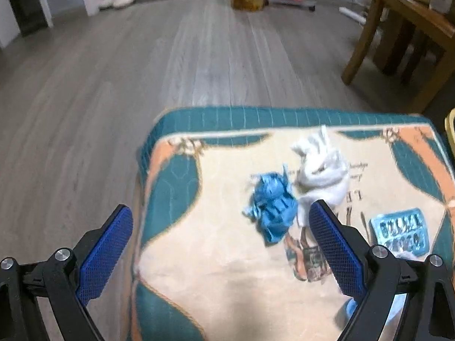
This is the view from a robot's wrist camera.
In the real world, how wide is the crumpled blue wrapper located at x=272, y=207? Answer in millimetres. ~58 mm
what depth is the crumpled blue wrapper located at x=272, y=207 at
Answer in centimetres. ~22.2 cm
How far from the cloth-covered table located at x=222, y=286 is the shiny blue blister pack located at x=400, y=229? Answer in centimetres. ~22.5 cm
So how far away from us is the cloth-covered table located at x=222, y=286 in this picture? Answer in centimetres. ~19.2 cm
